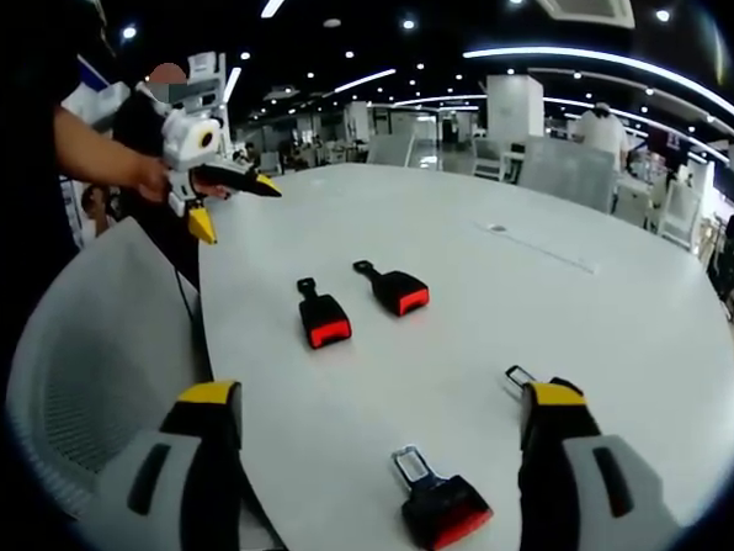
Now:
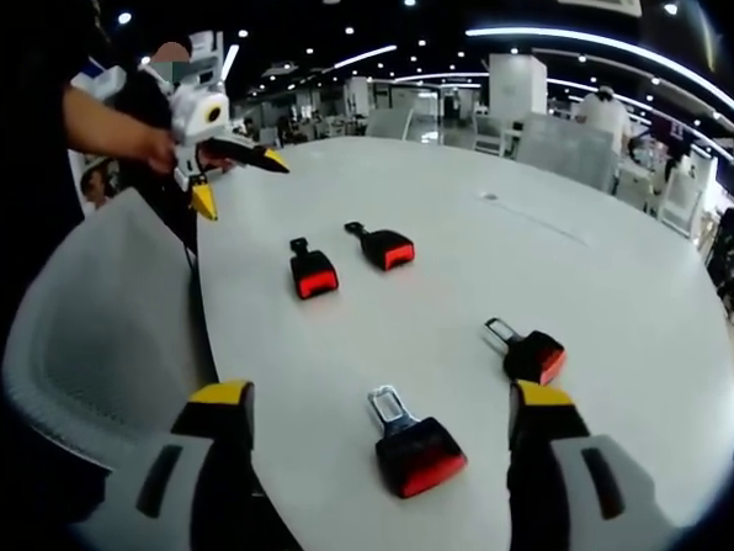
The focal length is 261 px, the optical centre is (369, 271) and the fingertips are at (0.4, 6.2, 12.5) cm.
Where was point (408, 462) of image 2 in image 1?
[437, 520]
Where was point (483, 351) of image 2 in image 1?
[503, 401]
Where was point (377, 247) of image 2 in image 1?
[389, 289]
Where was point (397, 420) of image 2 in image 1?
[422, 480]
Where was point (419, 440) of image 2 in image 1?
[446, 498]
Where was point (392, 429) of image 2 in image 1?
[418, 489]
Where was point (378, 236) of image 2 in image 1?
[390, 277]
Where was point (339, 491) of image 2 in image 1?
[365, 548]
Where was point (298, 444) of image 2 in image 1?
[321, 504]
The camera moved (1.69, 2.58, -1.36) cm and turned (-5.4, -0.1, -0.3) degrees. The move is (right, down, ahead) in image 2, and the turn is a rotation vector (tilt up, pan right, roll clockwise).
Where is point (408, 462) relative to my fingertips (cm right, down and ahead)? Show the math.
In image 1: (437, 520)
Lens distortion: too large to triangulate
Depth by eye ≈ 12.8 cm
Right of the camera ≈ 2.4 cm
Down from the camera ≈ 11.7 cm
From the fingertips = (right, down, depth) − fingertips = (2.4, 11.7, 12.8) − (0.4, 6.2, 12.5) = (2.0, 5.5, 0.3) cm
Between the fingers? no
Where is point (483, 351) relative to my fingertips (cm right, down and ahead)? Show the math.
In image 1: (503, 401)
Lens distortion: too large to triangulate
Depth by eye ≈ 22.5 cm
Right of the camera ≈ 10.9 cm
Down from the camera ≈ 7.7 cm
From the fingertips = (right, down, depth) − fingertips = (10.9, 7.7, 22.5) − (0.4, 6.2, 12.5) = (10.5, 1.5, 10.0) cm
Between the fingers? no
